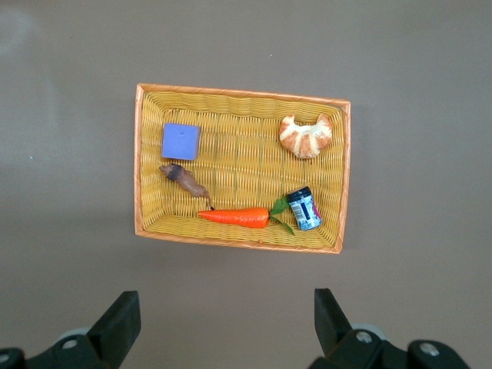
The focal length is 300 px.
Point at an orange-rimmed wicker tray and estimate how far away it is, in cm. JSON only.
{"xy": [243, 165], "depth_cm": 60.8}
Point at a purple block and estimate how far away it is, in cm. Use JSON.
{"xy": [181, 138], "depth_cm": 54.1}
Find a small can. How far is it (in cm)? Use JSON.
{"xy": [301, 201], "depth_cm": 56.5}
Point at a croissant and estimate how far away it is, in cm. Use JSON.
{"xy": [303, 140], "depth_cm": 55.3}
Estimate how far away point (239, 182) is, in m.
0.611
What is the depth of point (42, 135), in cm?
61.6
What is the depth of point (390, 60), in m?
0.592
